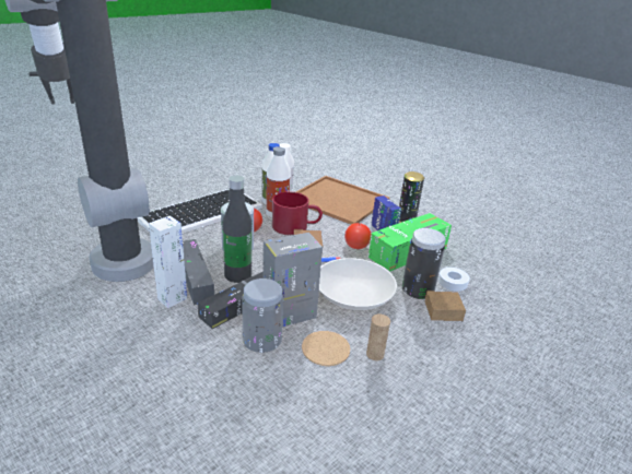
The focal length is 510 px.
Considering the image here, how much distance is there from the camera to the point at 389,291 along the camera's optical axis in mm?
1064

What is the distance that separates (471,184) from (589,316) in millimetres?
652

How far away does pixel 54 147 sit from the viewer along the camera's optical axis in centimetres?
165.2

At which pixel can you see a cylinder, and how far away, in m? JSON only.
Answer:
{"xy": [377, 336], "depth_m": 0.888}

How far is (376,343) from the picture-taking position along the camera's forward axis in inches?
35.28

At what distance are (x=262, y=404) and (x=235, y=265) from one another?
339 millimetres

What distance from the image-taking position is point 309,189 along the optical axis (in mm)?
1505

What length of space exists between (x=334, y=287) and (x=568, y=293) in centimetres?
52.8

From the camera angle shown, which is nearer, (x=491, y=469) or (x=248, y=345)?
(x=491, y=469)

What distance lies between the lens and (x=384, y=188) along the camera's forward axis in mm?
1553

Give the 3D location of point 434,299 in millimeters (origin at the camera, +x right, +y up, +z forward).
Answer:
(242, -128, 1037)

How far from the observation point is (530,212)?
1.478m

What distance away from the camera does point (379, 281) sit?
3.619ft

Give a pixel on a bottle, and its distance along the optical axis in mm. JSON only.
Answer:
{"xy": [236, 234], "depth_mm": 1029}

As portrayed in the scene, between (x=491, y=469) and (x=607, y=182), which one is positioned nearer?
(x=491, y=469)

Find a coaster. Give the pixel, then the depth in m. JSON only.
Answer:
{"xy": [326, 348], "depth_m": 0.929}

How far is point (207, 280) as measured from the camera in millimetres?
1020

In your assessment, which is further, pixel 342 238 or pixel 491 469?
pixel 342 238

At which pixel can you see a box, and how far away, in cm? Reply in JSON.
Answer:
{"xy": [398, 238], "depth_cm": 116.2}

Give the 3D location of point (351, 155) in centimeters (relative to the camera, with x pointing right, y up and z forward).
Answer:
(12.3, 28.1, 176.6)

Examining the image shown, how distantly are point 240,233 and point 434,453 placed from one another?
0.542m
